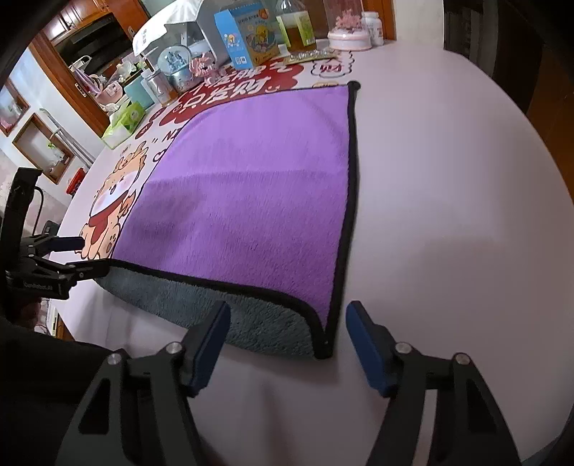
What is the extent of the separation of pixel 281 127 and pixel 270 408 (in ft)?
0.926

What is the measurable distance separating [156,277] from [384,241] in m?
0.206

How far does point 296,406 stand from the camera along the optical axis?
0.405 ft

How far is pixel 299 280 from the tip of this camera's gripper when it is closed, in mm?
31

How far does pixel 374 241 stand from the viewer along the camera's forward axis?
0.518ft

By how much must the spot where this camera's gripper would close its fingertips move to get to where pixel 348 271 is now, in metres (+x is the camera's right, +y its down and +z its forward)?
(0.043, -0.019, 0.025)

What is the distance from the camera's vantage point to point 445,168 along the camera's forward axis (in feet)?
0.544

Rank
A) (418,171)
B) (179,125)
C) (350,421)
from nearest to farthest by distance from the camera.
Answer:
(350,421) < (418,171) < (179,125)

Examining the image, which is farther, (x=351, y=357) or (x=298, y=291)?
(x=298, y=291)

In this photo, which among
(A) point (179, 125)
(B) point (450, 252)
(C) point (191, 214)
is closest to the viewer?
(B) point (450, 252)

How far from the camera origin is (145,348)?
0.169 m

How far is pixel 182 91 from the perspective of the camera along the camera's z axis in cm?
43.0

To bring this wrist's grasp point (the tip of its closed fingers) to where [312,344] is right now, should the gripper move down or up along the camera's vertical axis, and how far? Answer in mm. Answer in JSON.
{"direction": "down", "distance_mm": 22}

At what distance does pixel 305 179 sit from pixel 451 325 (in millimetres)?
173

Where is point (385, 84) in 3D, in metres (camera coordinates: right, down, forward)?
(0.152, -0.253, 0.247)

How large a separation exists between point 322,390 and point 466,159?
0.847 ft

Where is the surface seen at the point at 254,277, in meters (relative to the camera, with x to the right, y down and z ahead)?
(-0.025, 0.024, 0.166)

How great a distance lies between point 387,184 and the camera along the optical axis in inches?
6.88

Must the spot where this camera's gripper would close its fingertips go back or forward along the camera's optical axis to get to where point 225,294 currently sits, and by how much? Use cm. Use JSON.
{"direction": "forward", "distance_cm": 2.8}

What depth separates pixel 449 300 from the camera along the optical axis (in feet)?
0.408

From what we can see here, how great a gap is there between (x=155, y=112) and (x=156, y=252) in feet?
1.685

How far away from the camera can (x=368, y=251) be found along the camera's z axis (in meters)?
0.156

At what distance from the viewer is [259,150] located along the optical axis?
0.227 meters

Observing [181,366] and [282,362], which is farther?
[282,362]

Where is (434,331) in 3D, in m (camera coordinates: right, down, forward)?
(0.103, 0.059, 0.120)

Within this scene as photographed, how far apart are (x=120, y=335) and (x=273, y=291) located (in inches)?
7.79

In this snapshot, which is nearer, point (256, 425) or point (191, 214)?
point (256, 425)
